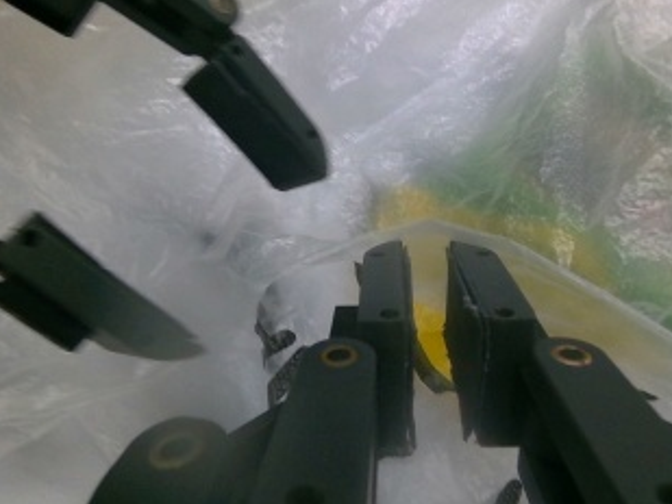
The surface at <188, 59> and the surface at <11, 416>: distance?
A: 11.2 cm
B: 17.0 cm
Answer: B
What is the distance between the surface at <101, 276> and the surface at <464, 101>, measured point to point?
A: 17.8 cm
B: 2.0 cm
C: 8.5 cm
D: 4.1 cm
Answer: A
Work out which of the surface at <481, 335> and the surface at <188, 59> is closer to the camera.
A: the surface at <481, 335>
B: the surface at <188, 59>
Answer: A
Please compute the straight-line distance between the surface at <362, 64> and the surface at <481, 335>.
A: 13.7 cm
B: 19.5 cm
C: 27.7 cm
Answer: B
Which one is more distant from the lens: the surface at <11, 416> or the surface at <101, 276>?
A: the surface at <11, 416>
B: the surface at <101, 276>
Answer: A
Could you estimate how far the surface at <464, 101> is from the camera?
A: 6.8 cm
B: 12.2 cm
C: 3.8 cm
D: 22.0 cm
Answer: D
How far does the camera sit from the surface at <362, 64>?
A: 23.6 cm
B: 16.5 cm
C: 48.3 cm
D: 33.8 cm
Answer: A
